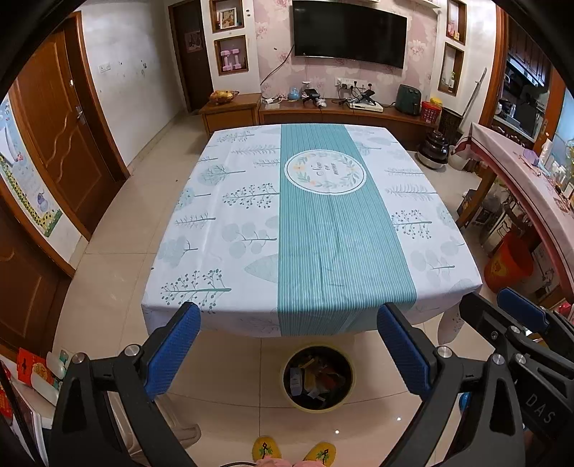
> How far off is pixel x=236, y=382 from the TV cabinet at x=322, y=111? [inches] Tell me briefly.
Estimated: 77.4 in.
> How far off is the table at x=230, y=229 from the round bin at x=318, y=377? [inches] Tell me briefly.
Estimated: 23.6 in.
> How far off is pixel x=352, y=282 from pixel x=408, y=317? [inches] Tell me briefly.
Estimated: 6.2 in.
